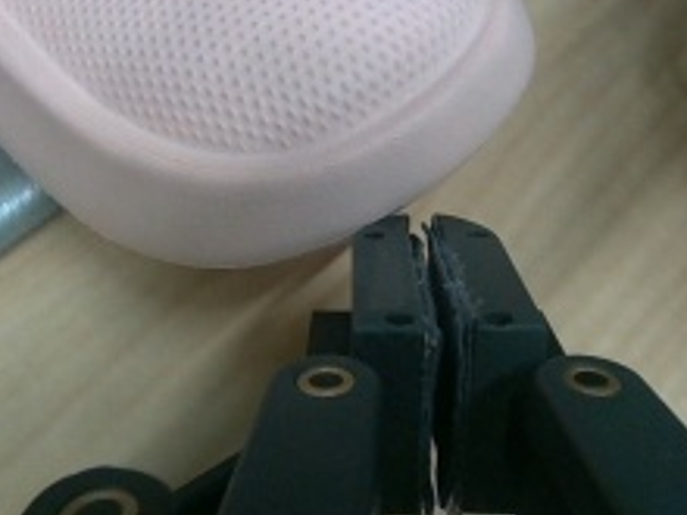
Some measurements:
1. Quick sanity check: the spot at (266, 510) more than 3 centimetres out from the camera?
Yes.
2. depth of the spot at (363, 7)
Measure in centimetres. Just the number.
9
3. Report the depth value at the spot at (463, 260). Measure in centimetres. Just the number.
9
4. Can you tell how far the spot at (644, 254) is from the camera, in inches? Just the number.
5
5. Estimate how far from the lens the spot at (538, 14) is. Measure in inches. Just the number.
6
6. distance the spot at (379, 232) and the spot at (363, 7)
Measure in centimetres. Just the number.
3
